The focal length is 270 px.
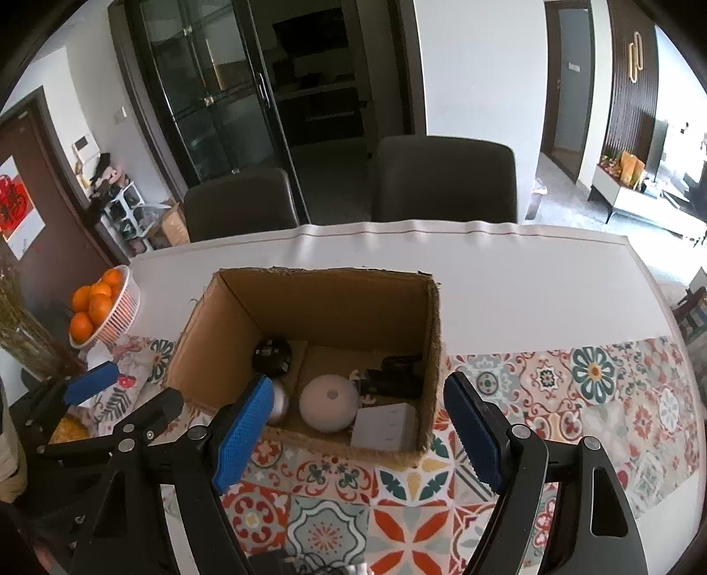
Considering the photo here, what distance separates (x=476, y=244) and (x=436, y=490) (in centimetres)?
40.2

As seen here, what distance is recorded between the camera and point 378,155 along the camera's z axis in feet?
1.967

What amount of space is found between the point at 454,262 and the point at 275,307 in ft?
0.979

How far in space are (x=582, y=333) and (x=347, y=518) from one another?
0.409 meters

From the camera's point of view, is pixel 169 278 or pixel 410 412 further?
pixel 169 278

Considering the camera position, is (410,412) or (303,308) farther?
(303,308)

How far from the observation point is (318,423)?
27.7 centimetres

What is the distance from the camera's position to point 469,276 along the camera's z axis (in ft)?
1.352

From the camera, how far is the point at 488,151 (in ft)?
1.733

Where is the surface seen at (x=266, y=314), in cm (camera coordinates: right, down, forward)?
(-11.3, 1.2, 32.3)

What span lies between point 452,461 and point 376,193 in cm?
61.6

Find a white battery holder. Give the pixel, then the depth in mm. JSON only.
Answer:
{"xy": [385, 427], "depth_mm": 234}

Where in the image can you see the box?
[309,438]

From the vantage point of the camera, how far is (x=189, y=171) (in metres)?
1.346

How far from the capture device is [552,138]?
2226 mm

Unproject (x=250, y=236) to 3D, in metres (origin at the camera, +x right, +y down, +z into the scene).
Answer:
(-0.245, -0.155, 0.578)

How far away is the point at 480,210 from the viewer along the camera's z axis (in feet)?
1.975

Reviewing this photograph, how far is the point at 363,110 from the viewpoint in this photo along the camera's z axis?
3.889ft

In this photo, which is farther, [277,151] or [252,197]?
[277,151]
